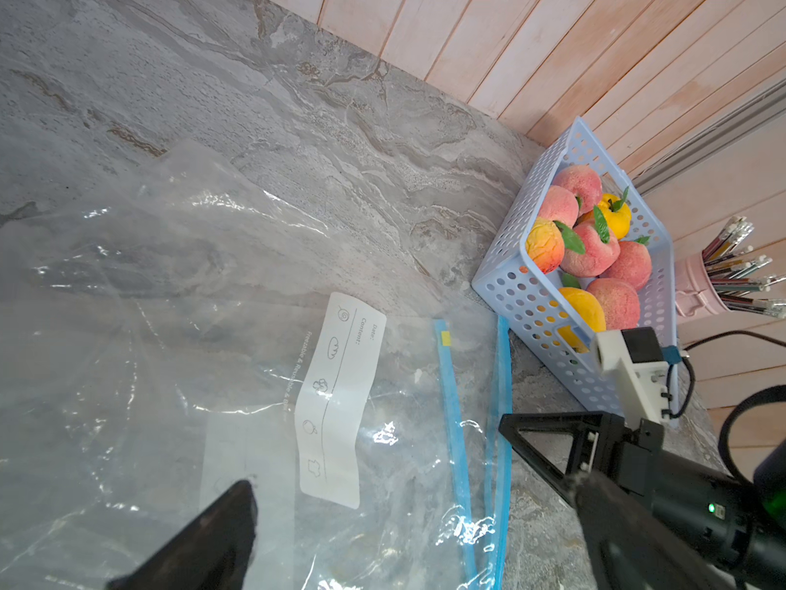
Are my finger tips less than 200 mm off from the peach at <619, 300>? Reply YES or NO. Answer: NO.
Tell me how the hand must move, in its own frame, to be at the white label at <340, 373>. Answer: Left by 60 mm / down by 73 mm / forward by 140 mm.
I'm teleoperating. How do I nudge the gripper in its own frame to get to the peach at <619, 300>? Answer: Right by 247 mm / down by 94 mm / forward by 301 mm.
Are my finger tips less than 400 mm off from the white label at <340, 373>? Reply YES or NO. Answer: YES.
